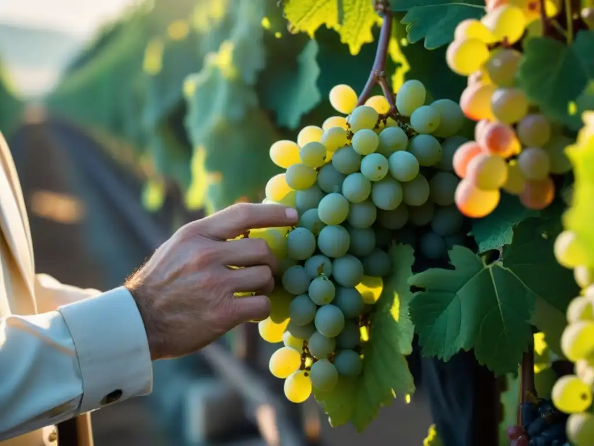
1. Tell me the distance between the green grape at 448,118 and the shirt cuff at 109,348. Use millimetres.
363 millimetres
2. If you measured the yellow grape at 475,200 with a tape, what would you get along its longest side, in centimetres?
2.8 centimetres
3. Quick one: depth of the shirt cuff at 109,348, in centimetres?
91.5 centimetres
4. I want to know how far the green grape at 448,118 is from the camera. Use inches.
31.6 inches
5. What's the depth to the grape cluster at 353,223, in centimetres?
80.6 centimetres
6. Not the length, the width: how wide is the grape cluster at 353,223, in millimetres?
150 millimetres
